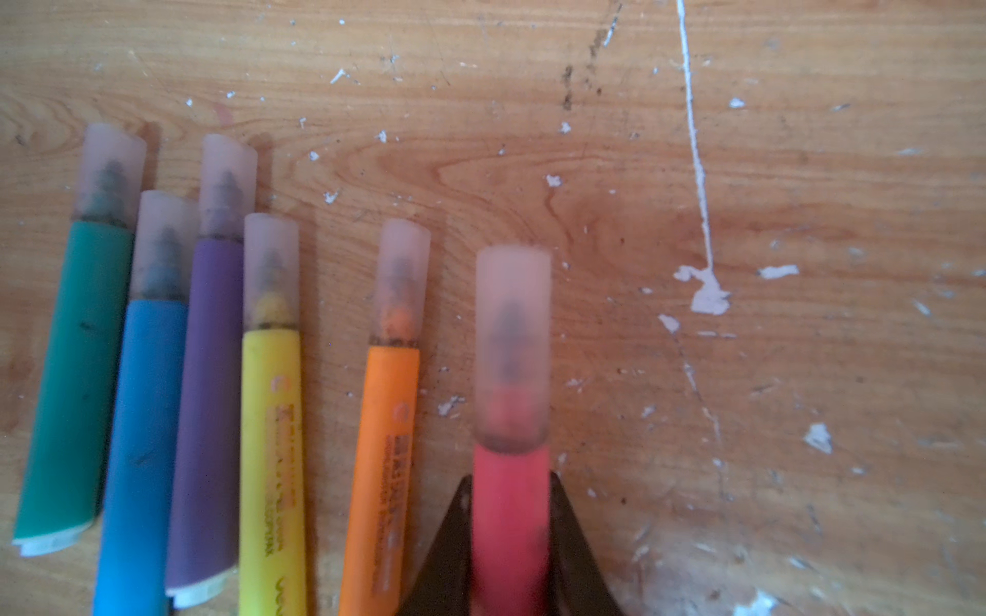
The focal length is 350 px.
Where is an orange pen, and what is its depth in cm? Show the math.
Position in the image: (381, 478)
Opposite edges: (360, 416), (413, 422)
Size in the image = sqrt((413 - 360)^2 + (422 - 416)^2) = 53 px
Physical size: about 1.4 cm
Distance = focal length * physical size / size in the image = 350 * 1.4 / 53 = 9.2 cm
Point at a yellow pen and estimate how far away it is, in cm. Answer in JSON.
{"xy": [272, 491], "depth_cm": 9.7}
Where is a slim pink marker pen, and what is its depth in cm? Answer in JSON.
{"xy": [515, 561], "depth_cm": 6.6}
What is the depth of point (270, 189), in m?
0.128
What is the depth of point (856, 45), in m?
0.110
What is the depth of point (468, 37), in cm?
12.9
